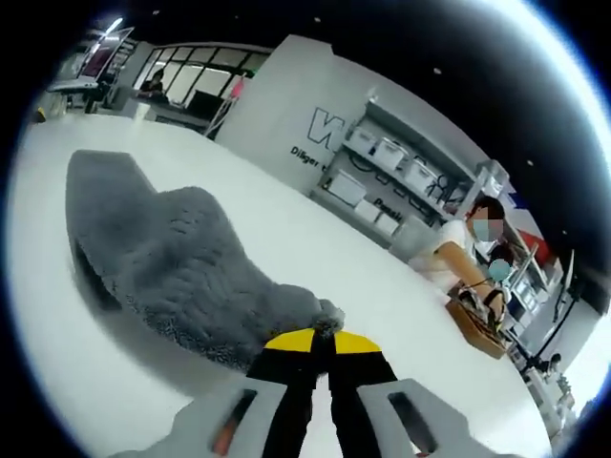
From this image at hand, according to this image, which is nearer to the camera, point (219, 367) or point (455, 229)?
point (219, 367)

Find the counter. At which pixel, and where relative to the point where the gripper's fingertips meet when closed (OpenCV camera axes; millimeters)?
(315, 248), offset (-13, -28, 338)

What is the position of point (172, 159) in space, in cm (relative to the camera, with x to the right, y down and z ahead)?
(-39.2, -21.0, 41.7)

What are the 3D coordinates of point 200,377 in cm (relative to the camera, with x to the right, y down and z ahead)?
(-8.3, 10.0, 10.0)

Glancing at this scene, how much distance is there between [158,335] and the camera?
0.10 meters

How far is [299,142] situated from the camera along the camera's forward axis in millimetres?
2483

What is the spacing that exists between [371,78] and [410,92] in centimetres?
57.8

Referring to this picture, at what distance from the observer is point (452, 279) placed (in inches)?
38.02

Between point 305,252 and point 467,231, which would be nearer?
point 305,252

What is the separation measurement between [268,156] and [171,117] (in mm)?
1475

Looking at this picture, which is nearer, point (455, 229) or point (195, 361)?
point (195, 361)

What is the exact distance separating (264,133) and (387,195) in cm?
185.6

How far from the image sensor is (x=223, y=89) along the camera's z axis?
9.227 feet

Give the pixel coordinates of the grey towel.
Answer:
[162, 258]

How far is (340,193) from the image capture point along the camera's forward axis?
2208 mm

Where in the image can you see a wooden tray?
[474,326]

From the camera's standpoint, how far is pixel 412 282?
28.23 inches

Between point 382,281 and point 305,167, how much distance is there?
2297 millimetres

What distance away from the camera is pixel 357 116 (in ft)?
7.35

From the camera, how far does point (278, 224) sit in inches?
18.17
